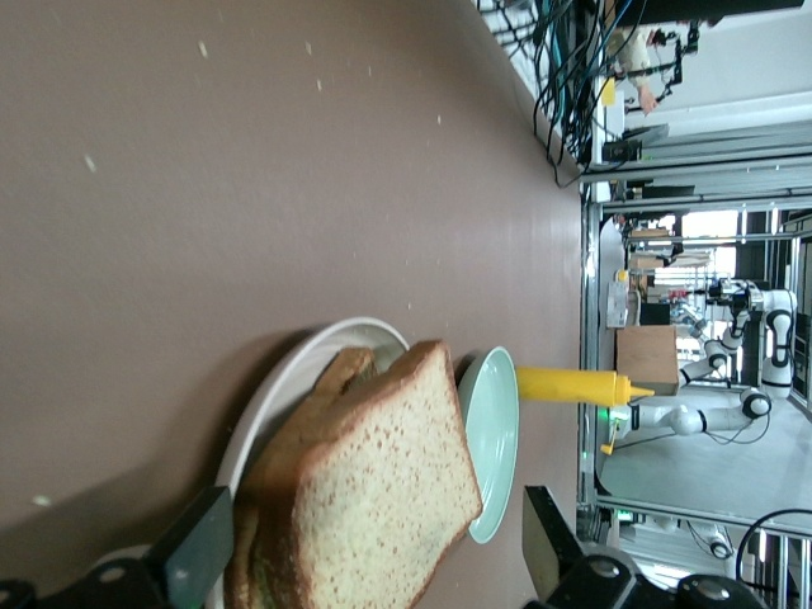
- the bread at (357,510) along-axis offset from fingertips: 0.05m
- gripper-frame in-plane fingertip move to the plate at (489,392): Right 0.10m, down 0.07m
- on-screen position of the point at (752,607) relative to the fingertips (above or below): Below
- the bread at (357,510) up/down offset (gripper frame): Down 0.03m
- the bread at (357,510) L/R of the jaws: Left
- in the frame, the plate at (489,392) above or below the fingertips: Above
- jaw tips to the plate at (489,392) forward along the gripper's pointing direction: 0.40m
